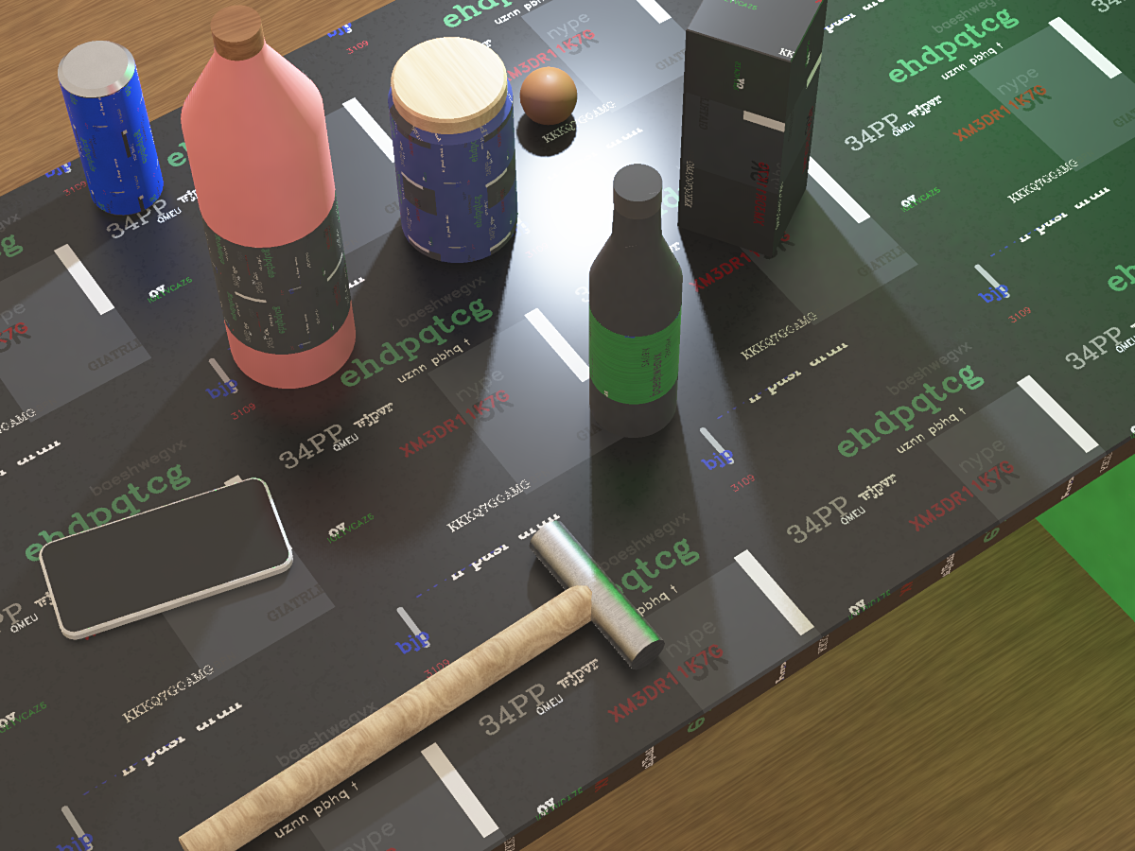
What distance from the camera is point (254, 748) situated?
1.453 meters

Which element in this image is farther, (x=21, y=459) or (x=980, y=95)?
(x=980, y=95)

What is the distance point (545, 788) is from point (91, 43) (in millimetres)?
606

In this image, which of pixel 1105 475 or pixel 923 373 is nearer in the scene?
pixel 923 373

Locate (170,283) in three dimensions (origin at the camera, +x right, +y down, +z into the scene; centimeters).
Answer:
(-28.3, -10.1, 166.1)

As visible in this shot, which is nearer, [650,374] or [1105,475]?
[650,374]

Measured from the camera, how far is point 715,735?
2.311m

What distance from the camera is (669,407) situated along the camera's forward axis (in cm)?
157.2

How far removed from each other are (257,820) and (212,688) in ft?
0.361

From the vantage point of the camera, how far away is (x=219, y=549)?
1525 mm

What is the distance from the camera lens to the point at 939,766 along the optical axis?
2289mm

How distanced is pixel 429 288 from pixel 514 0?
11.35 inches

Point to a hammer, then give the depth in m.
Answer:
(445, 690), 1.447 m

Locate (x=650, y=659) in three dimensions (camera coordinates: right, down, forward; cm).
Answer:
(5.2, 14.9, 147.9)

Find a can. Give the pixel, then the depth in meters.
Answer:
[111,127], 1.614 meters

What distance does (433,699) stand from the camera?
144.4 cm

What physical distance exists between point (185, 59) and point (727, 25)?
1.444m

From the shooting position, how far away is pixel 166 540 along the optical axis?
153.0cm

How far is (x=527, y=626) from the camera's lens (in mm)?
1471
